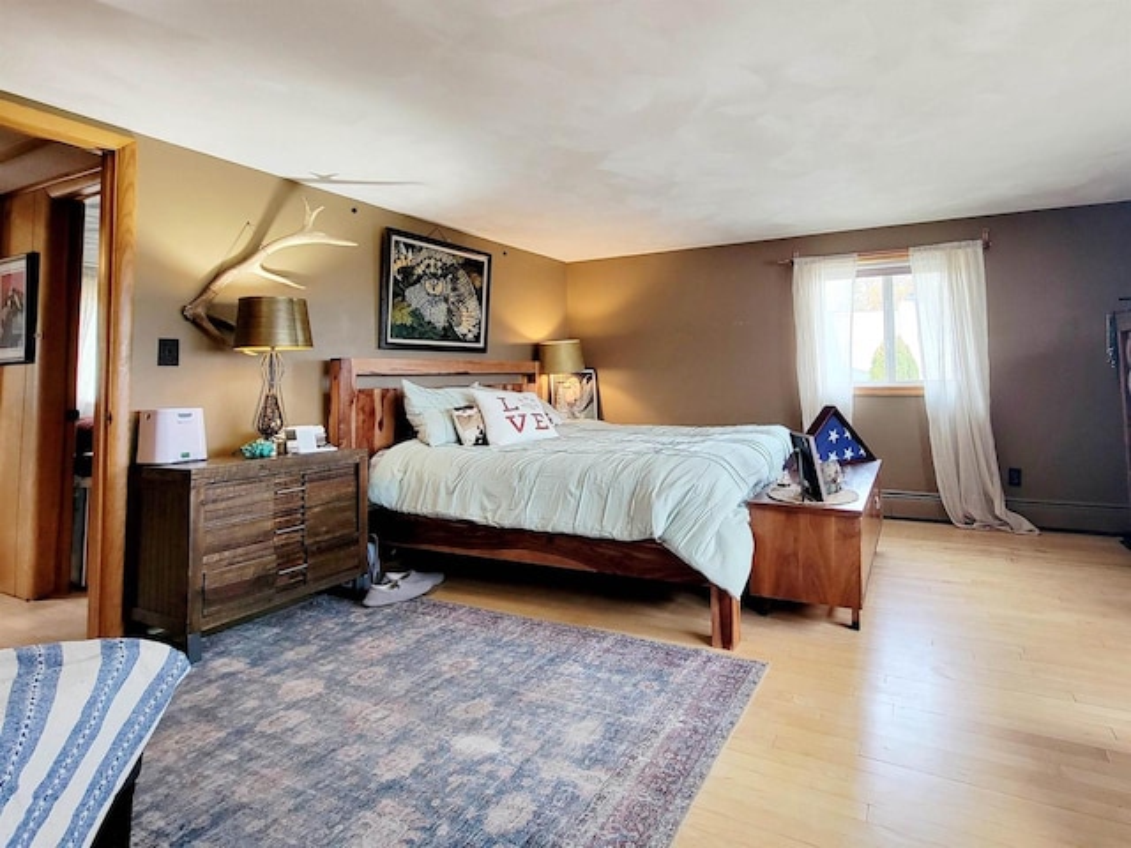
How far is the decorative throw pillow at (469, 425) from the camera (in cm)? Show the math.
Edges: (463, 405), (474, 446)
Physical size: about 25.7 cm
Size in pixels = sqrt((474 - 463)^2 + (446 - 405)^2) = 42 px
Focal length: about 620 px
Distance from the camera = focal length * physical size / size in pixels = 620 * 25.7 / 42 = 379.4 cm
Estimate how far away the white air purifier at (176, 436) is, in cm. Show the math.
Edges: (136, 437), (206, 437)
Physical size: about 30.3 cm
Size in pixels = 206 - 136 = 70 px
Distance from the camera = focal length * physical size / size in pixels = 620 * 30.3 / 70 = 268.4 cm
